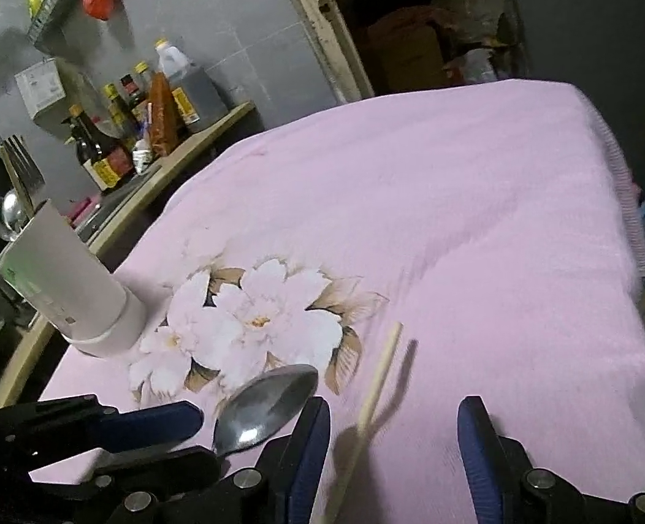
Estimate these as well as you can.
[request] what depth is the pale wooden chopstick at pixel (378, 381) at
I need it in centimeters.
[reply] Roughly 14.6 centimeters from the viewpoint.
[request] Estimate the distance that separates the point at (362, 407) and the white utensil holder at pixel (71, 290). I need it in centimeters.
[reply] Straight line: 23.8 centimeters.
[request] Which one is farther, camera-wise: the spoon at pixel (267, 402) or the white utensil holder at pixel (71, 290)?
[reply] The white utensil holder, I'd say.
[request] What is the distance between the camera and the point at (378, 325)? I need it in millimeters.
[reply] It's about 171 millimeters away.
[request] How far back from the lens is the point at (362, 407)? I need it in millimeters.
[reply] I'd estimate 140 millimeters.
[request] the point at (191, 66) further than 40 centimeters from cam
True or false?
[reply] True
